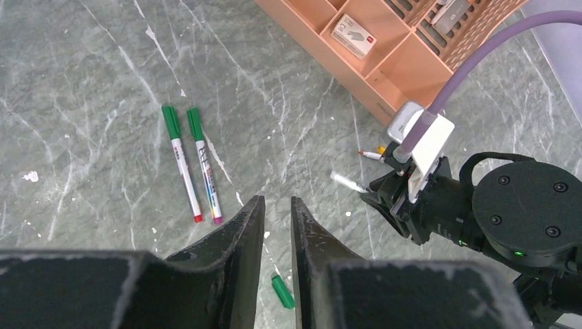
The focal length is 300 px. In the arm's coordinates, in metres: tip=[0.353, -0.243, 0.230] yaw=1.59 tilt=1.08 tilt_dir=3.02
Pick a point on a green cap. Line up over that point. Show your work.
Green cap: at (170, 119)
Spot straight below the gripper: (240, 211)
Offset right in the picture ≈ -0.086 m
Offset up in the picture ≈ 0.104 m
Picture right, in the arm's axes = (cos(yaw), sin(yaw)) = (cos(1.59), sin(1.59)) = (-0.019, 1.000)
Picture up, in the arm's axes = (-sin(yaw), cos(yaw)) = (-1.000, -0.019)
Move = offset right * picture right + offset up * picture up = -0.086 * (-0.019, 1.000) + 0.104 * (-1.000, -0.019) = (-0.102, -0.088) m
Goal = tip + move = (0.353, -0.243) + (-0.102, -0.088) = (0.251, -0.331) m
Distance to move = sqrt((-0.102)^2 + (-0.088)^2) = 0.135 m
Already lined up (within 0.02 m)? 0.135 >= 0.02, so no
